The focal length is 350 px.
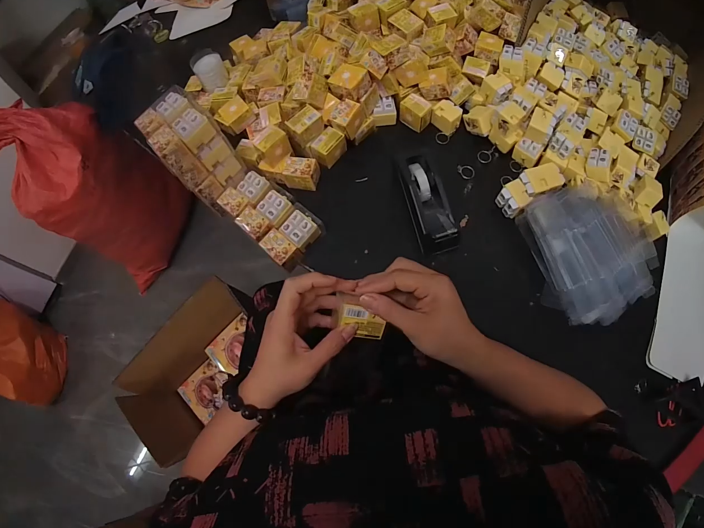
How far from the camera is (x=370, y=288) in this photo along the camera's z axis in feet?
1.092

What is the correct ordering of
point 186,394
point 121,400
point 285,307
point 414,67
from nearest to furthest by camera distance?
point 285,307
point 414,67
point 121,400
point 186,394

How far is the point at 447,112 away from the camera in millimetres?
531

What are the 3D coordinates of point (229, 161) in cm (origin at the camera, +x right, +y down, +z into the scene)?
(-19.0, -15.4, 49.0)

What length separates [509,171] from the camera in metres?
0.530

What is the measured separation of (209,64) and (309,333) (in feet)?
1.732

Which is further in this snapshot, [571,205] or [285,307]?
[571,205]

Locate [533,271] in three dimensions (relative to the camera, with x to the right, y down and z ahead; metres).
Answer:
(0.276, 0.015, 0.474)

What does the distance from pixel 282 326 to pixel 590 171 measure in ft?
1.720

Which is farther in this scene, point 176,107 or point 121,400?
point 121,400

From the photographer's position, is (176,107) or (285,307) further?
(176,107)

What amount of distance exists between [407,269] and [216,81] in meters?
0.524

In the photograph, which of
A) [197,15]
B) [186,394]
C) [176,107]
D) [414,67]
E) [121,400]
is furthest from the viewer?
[186,394]

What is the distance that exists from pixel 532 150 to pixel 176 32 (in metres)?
0.961

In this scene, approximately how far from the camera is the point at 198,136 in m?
0.404

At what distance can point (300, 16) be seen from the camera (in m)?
0.623

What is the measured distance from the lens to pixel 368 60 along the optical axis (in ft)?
1.518

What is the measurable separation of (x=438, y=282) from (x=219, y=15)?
0.941 m

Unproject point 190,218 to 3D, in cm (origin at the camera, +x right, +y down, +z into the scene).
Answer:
(-61.3, -16.5, 119.8)

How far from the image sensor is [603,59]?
43.0 centimetres

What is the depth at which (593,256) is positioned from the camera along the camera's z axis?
1.362 feet

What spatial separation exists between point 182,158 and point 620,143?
2.268ft

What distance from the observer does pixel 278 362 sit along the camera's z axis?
319 mm
